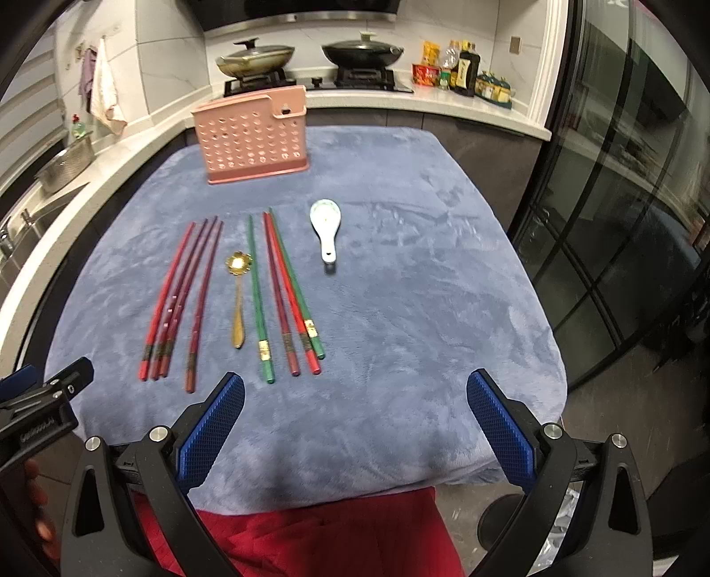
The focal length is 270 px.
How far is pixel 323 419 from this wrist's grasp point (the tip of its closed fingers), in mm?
98

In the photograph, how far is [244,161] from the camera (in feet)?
1.29

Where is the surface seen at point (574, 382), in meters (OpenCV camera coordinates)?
(0.846, 0.326, 0.784)

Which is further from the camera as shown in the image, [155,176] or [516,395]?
[155,176]

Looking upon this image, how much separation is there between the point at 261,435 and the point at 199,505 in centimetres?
9.4

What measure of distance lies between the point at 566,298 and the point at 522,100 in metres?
0.86

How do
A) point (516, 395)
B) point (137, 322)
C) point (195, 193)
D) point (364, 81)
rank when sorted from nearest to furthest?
point (516, 395)
point (137, 322)
point (195, 193)
point (364, 81)

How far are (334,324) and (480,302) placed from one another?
15.6 cm

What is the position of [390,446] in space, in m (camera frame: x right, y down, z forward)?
(0.026, 0.114, 0.189)

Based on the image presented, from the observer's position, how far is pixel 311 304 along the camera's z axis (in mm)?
270

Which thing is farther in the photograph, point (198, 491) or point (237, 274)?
point (237, 274)

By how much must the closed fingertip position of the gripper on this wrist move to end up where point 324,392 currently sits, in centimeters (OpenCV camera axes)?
(-2.8, 4.1, 8.7)

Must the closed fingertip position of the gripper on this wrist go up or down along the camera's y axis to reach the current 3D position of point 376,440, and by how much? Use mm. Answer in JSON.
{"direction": "down", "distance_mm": 73}

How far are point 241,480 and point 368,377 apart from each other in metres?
0.14

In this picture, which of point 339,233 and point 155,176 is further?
point 155,176

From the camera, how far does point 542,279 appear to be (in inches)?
40.00

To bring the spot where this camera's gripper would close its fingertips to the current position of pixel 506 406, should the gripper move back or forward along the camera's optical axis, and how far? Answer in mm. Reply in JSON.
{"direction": "back", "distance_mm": 49}

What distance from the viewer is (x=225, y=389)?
0.310 ft

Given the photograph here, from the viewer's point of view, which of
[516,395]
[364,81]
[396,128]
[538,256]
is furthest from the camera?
[538,256]

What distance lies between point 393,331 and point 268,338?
117 mm

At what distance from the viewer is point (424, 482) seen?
0.590ft

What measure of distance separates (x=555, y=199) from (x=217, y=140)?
118.0 centimetres

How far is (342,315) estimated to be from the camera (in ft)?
0.86

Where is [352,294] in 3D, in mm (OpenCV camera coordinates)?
(-5, -4, 277)

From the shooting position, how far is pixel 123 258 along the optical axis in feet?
1.01

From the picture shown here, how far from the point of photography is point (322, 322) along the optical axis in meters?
0.26

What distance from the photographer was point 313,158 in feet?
1.53
